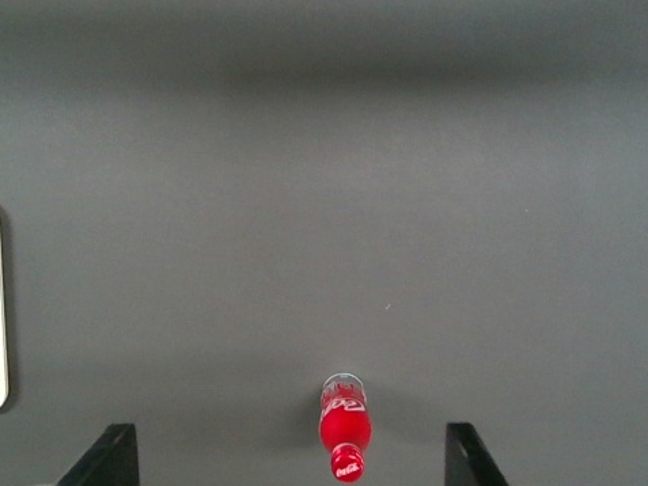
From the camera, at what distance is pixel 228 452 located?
2.078ft

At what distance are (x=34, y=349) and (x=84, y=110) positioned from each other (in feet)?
0.929

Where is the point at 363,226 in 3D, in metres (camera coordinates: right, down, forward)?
(0.045, -0.019, 0.623)

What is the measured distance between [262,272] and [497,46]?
0.370 meters

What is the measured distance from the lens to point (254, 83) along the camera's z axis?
0.616 metres

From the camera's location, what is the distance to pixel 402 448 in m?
0.632

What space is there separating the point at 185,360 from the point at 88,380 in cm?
11.6

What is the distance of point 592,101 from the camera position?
0.617m

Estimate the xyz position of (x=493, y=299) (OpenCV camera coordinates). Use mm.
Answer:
(196, 65, 624)

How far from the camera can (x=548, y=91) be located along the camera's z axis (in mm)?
617

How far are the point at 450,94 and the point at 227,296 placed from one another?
34.5 cm

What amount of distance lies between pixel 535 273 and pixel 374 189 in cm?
21.0

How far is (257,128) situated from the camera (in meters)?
0.619

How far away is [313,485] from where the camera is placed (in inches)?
25.06

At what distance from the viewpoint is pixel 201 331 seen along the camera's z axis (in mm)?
626

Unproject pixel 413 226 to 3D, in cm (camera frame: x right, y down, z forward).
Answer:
(10.3, -2.0, 62.2)

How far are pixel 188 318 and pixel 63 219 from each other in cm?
18.3

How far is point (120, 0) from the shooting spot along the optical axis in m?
0.612
